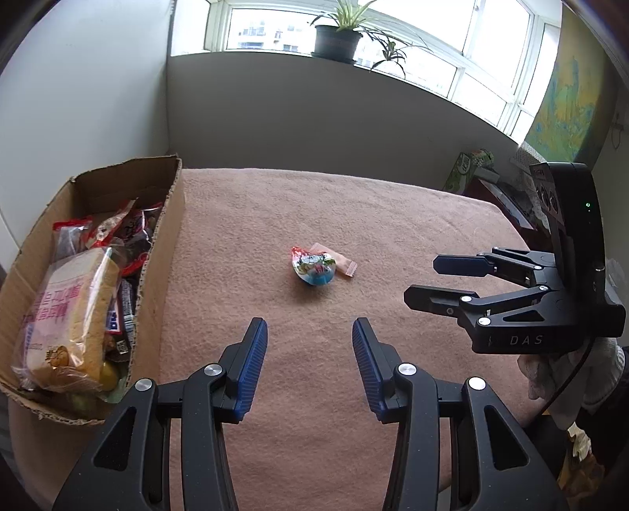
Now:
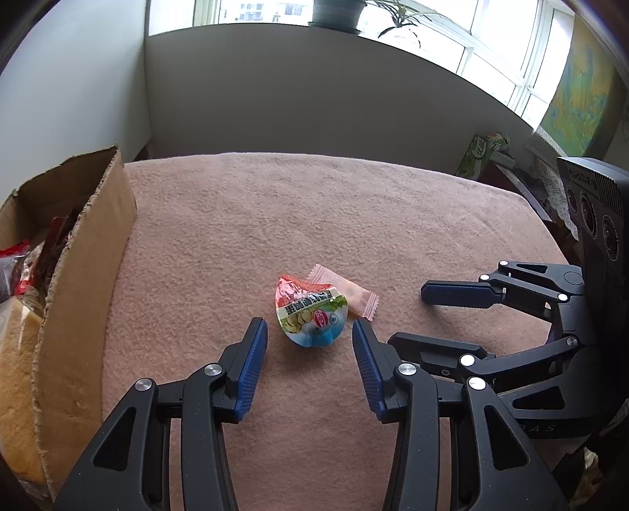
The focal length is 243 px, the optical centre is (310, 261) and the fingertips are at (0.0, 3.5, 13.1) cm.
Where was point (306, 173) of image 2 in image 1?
[308, 185]
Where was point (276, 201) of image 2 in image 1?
[288, 204]
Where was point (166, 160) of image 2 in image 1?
[201, 170]
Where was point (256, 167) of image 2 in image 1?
[272, 180]
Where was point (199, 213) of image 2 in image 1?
[234, 209]
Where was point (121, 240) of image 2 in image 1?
[178, 223]
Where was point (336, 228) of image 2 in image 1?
[329, 222]
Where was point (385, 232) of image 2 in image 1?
[364, 226]
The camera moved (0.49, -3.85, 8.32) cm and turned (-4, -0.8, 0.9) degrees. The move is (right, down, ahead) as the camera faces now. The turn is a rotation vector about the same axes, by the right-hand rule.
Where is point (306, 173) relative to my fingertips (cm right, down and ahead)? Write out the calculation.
In image 1: (308, 185)
Lens distortion: small
Corrected for the turn = (308, 185) rotated by (4, 0.8, -0.9) degrees = (310, 166)
Shift in y = 166 - 173 = -7 px, too small to triangulate
Depth ≈ 23.4 cm
Right of the camera ≈ -0.4 cm
Down from the camera ≈ -8.9 cm
From the fingertips = (right, down, depth) - fingertips = (-0.4, -8.9, 23.4) - (0.0, 3.5, 13.1) = (-0.4, -12.4, 10.3) cm
Between the fingers? no
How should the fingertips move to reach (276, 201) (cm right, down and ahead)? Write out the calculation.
In image 1: (288, 204)
Lens distortion: small
Corrected for the turn = (288, 204) rotated by (4, 0.8, -0.9) degrees = (290, 186)
Shift in y = 186 - 201 = -15 px
Pixels from centre = 186 - 261 = -75 px
Depth = (focal length * move down - pixels from centre * move ahead) / shift = (243 * (-3.85) - (-75) * 8.32) / (-15) = (-935.55 - (-624)) / (-15) = -311.55 / (-15) = 20.8 cm
Right of the camera ≈ -2.9 cm
Down from the camera ≈ -5.3 cm
From the fingertips = (right, down, depth) - fingertips = (-2.9, -5.3, 20.8) - (0.0, 3.5, 13.1) = (-2.9, -8.8, 7.7) cm
Between the fingers? no
